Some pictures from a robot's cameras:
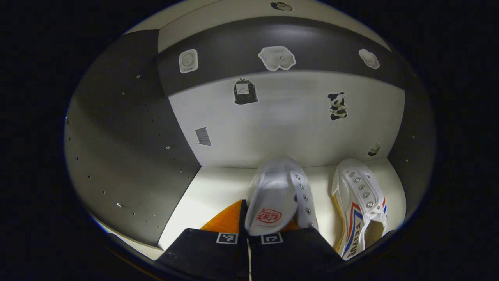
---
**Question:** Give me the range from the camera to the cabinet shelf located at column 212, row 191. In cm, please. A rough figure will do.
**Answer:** 24 cm

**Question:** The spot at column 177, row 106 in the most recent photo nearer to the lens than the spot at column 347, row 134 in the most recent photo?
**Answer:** no

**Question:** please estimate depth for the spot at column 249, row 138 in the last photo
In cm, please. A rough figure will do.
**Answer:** 22 cm

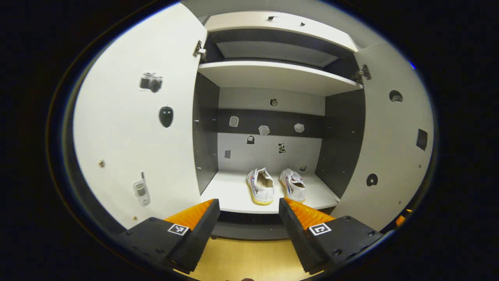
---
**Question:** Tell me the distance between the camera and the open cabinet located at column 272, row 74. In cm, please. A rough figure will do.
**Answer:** 34 cm

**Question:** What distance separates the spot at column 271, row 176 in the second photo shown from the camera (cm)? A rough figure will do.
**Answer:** 55 cm

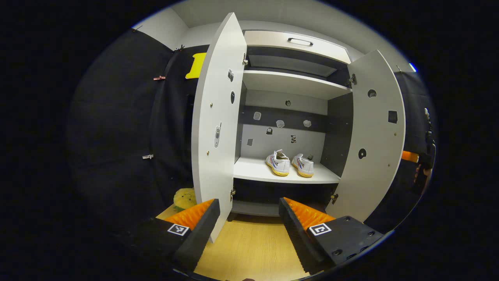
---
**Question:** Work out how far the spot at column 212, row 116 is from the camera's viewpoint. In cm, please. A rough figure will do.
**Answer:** 24 cm

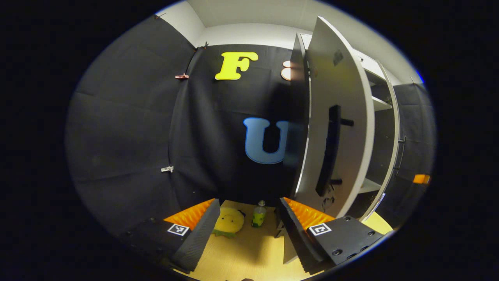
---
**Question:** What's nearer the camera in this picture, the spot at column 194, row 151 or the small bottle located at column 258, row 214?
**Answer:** the small bottle located at column 258, row 214

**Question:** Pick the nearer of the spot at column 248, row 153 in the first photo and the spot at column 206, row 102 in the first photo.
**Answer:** the spot at column 206, row 102 in the first photo

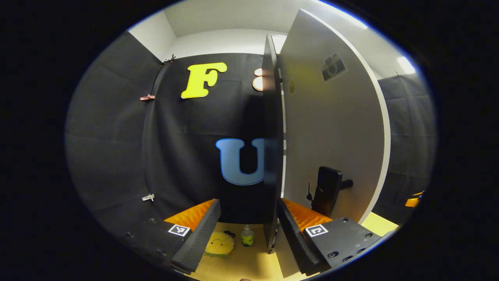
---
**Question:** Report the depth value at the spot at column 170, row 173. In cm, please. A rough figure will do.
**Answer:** 63 cm

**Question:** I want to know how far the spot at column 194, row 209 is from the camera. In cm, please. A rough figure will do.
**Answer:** 10 cm

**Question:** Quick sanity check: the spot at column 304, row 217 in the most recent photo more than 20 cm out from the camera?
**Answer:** no

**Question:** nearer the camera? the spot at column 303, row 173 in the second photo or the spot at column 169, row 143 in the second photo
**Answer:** the spot at column 169, row 143 in the second photo

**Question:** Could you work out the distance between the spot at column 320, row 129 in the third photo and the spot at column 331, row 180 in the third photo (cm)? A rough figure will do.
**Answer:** 37 cm

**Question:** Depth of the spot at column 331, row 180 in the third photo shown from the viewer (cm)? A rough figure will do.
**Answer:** 41 cm

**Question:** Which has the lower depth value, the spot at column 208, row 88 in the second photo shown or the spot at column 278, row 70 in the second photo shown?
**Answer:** the spot at column 278, row 70 in the second photo shown

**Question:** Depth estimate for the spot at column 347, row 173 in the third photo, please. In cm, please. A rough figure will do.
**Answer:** 36 cm

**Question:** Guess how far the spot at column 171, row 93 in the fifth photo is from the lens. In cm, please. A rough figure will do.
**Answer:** 66 cm

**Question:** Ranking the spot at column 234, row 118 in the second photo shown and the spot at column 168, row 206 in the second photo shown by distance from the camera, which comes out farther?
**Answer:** the spot at column 234, row 118 in the second photo shown

